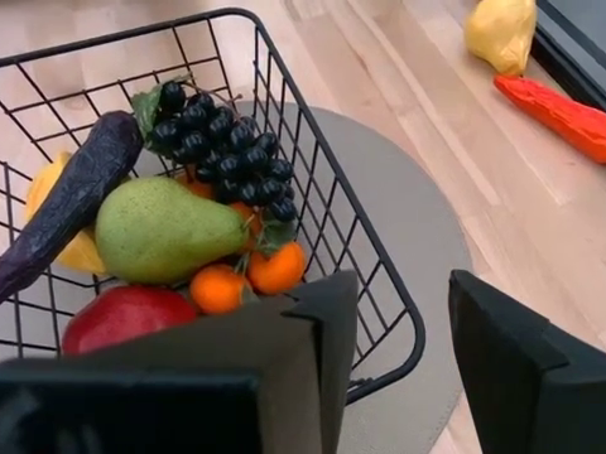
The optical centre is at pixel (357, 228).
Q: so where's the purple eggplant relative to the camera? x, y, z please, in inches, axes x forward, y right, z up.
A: 10.0, -7.3, 0.6
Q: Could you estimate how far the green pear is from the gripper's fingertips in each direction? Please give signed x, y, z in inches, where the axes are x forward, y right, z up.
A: 6.1, -5.4, 0.7
